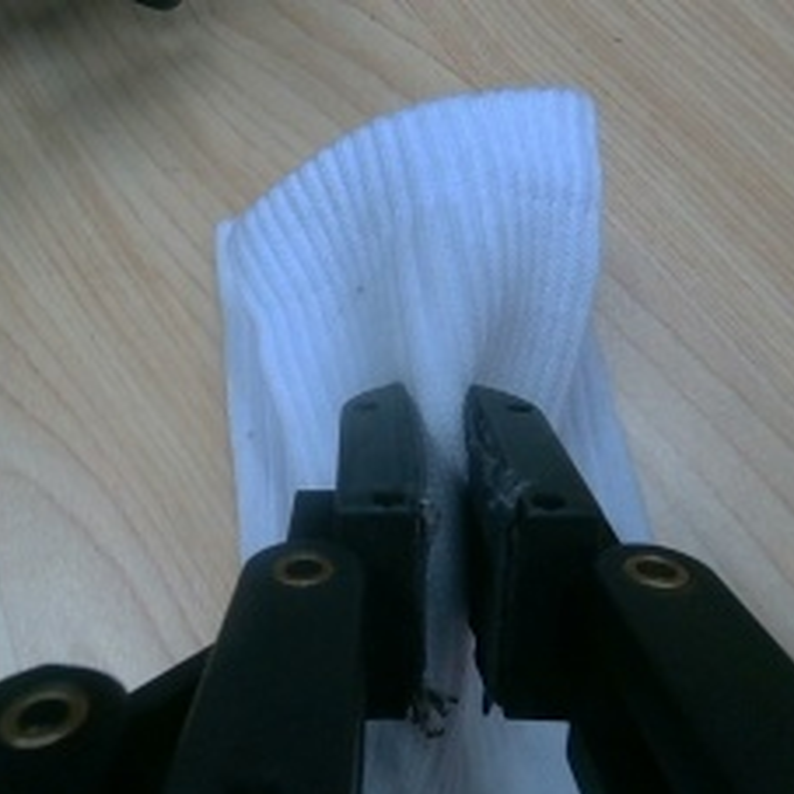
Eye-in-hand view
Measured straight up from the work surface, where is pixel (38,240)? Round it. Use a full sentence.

Pixel (38,240) is 0 cm above the work surface.

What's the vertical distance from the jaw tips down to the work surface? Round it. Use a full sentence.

To bring its tips level with the work surface, the hand must descend 3 cm.

